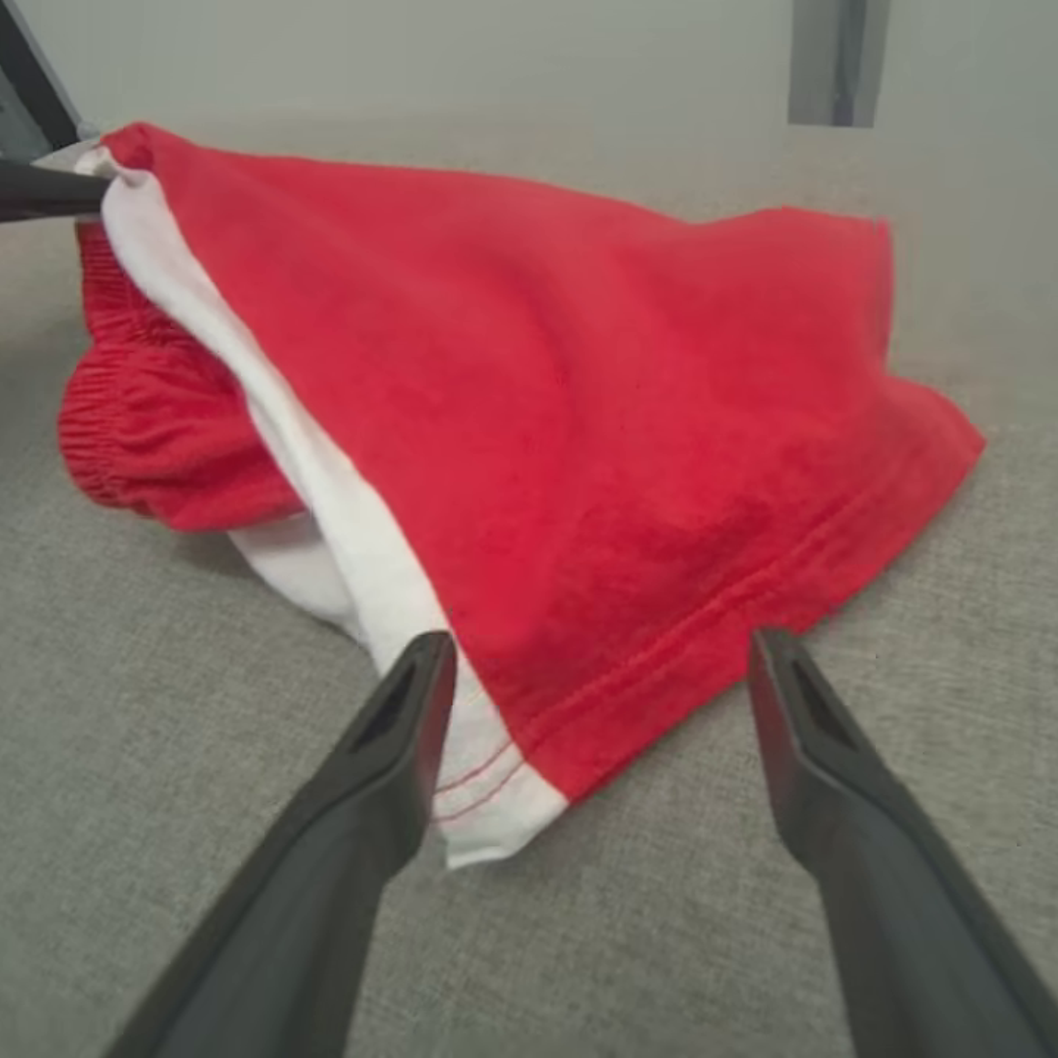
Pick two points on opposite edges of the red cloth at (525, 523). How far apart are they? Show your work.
True size ≈ 18.9 cm
Endpoints: (67, 464), (881, 570)
Size in the image = √((881 - 67)² + (570 - 464)²) = 821 px
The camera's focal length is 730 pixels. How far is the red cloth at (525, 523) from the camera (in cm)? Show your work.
Distance = focal length × true size / size in the image = 730 × 18.9 / 821 = 16.8 cm
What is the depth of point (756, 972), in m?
0.127
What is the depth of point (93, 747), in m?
0.180
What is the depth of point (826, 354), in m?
0.155
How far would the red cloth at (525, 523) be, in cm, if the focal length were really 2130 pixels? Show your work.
Distance = focal length × true size / size in the image = 2130 × 18.9 / 821 = 49.0 cm
